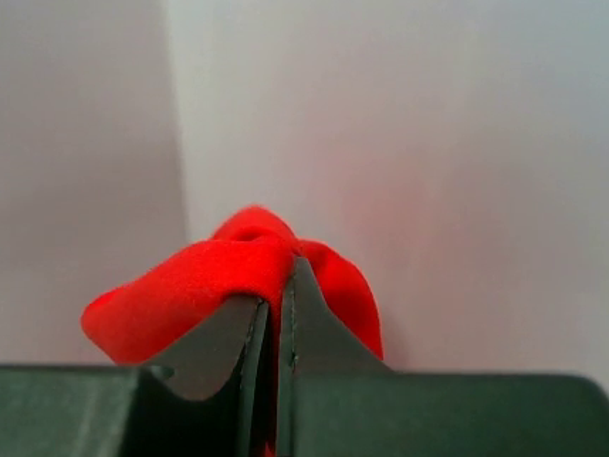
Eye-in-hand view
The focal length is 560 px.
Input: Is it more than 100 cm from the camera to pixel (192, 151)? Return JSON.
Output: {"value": false}
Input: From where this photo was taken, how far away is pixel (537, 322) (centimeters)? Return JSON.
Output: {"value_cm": 24.5}
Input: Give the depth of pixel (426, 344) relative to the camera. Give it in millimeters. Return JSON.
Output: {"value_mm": 306}
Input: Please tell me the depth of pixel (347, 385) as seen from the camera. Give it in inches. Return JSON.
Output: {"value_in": 1.3}
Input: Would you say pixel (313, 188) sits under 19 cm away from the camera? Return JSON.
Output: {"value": false}
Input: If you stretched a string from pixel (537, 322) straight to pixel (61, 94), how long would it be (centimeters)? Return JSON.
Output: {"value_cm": 33.4}
